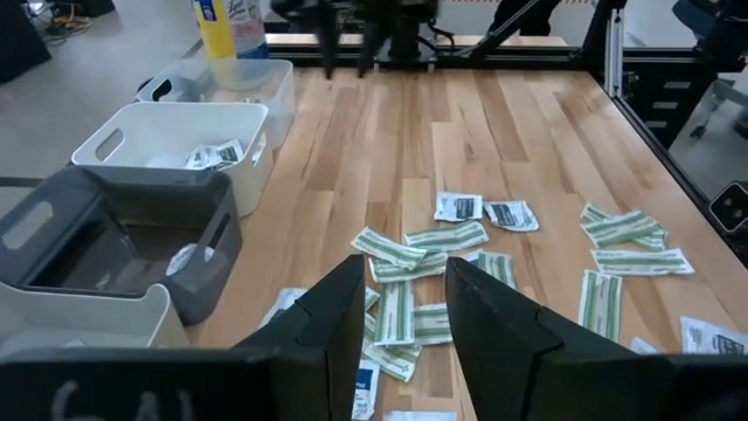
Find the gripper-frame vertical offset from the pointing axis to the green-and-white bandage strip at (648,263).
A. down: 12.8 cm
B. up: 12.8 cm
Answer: A. down: 12.8 cm
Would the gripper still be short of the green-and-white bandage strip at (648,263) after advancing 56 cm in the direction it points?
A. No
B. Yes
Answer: A. No
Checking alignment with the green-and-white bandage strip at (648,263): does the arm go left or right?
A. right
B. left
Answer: A. right
